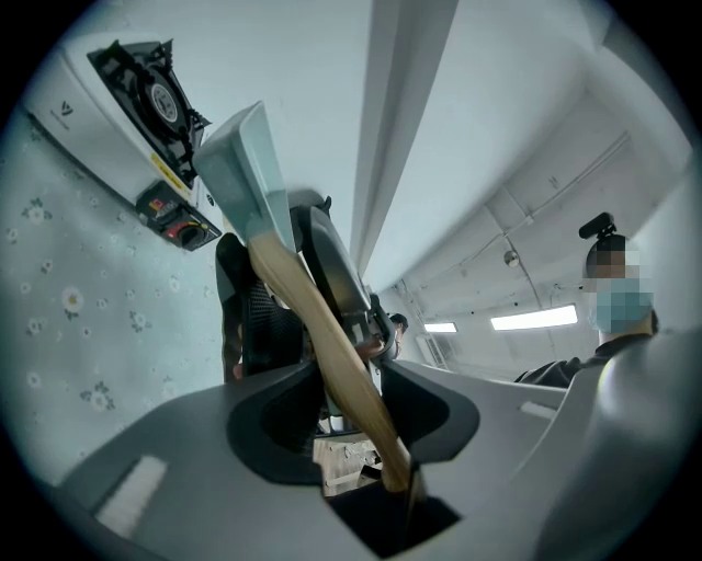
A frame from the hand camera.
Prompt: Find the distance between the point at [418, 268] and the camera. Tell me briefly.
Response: Roughly 3.75 metres from the viewpoint.

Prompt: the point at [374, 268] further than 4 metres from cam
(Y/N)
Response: N

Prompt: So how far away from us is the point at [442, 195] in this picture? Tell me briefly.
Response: 1.02 metres, roughly.

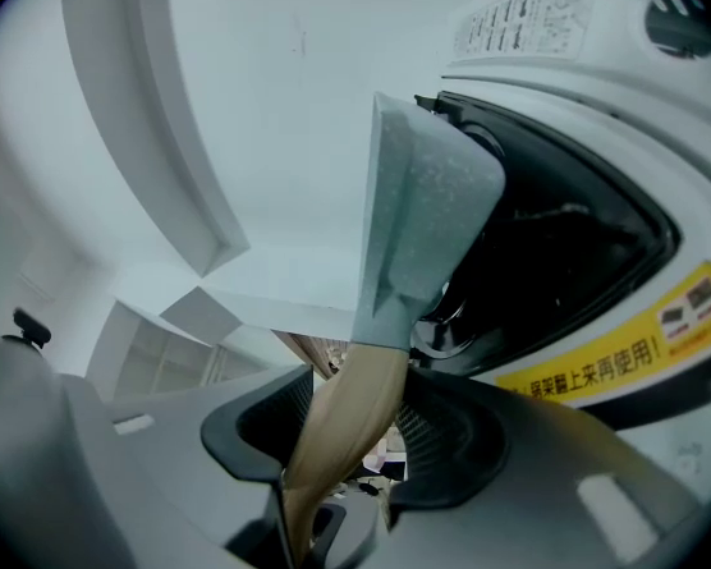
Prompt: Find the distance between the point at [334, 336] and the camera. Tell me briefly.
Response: Roughly 0.82 metres from the viewpoint.

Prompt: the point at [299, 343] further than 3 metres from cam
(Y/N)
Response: N

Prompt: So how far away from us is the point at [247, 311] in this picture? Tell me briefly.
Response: 0.68 metres, roughly.

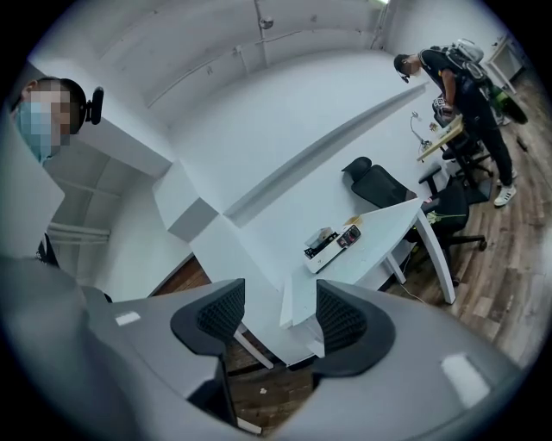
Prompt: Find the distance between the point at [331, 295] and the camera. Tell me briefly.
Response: Roughly 0.07 metres from the viewpoint.

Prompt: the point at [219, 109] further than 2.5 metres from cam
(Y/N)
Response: N

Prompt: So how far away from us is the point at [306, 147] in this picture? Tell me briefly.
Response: 1.00 metres, roughly.

